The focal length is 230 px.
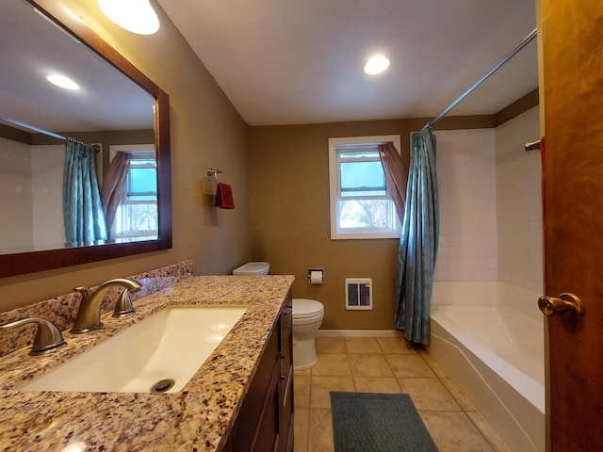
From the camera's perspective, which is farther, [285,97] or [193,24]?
[285,97]

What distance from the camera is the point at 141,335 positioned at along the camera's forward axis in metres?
0.71

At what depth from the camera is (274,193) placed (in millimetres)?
2381

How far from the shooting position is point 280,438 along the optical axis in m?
0.83

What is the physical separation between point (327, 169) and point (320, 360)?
1.76 m

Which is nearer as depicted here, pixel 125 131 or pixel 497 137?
pixel 125 131

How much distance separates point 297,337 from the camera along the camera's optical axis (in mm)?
1790

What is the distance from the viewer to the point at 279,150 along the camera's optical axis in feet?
7.77

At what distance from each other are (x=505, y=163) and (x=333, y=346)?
7.55ft

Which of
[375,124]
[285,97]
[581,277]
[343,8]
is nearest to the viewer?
[581,277]

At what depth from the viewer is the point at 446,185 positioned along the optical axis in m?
2.24

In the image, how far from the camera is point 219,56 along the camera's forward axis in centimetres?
140

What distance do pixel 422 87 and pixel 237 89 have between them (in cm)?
142

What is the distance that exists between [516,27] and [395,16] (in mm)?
697

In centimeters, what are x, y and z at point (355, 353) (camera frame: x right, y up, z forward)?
(47, -112, 200)

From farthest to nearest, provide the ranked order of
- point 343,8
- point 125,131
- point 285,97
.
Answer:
1. point 285,97
2. point 343,8
3. point 125,131

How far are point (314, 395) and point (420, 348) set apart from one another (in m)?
1.11

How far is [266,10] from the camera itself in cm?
112

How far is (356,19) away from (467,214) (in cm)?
195

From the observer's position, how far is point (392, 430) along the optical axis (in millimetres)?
1263

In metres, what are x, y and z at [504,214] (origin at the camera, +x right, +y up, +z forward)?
(1.87, 0.11, 2.11)

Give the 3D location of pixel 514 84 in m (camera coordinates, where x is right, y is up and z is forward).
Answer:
(1.62, 1.08, 1.74)

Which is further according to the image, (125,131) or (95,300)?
(125,131)
